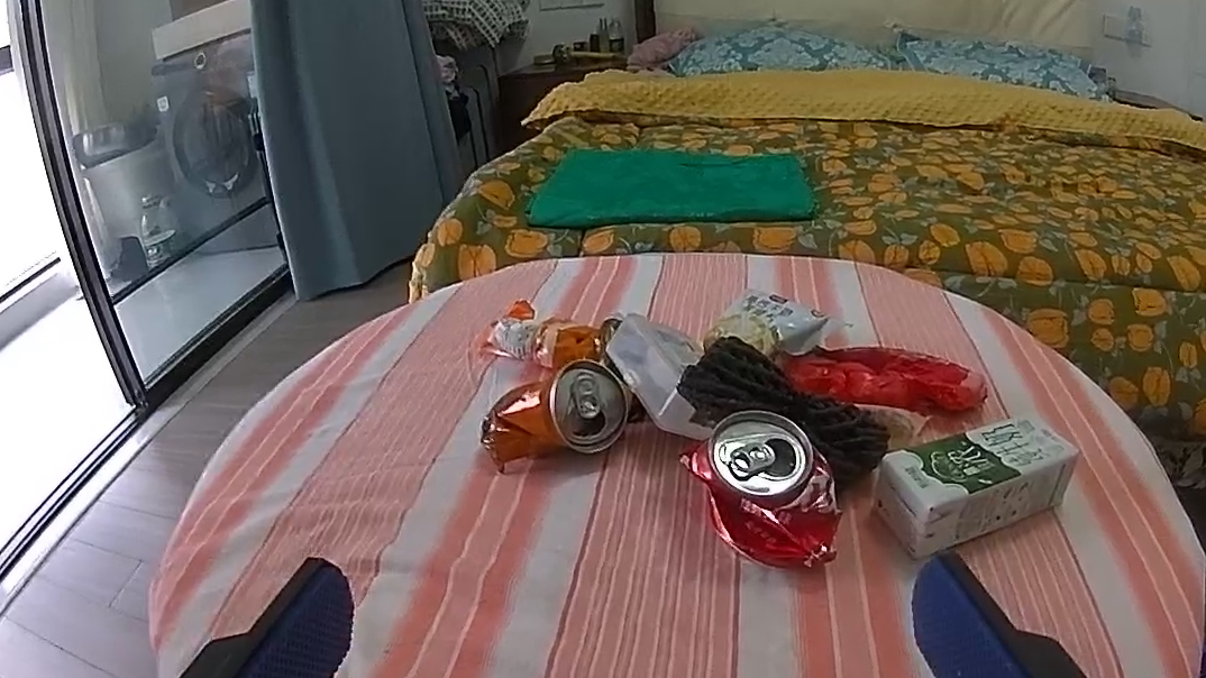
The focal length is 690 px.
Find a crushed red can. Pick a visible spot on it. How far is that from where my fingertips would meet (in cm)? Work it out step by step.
Where the fingertips would meet: pixel (630, 559), depth ≈ 13.1 cm
Crushed red can: pixel (775, 507), depth ≈ 32.7 cm
Forward = object depth - fingertip depth = 32.7 - 13.1 = 19.6 cm
Right of the fingertips ≈ 7.0 cm
Down from the fingertips ≈ 2.7 cm
Straight-line distance = √(forward² + right² + down²) = √(19.6² + 7.0² + 2.7²) = 21.0 cm
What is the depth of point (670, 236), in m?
0.749
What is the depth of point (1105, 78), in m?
1.963
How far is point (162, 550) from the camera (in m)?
1.027
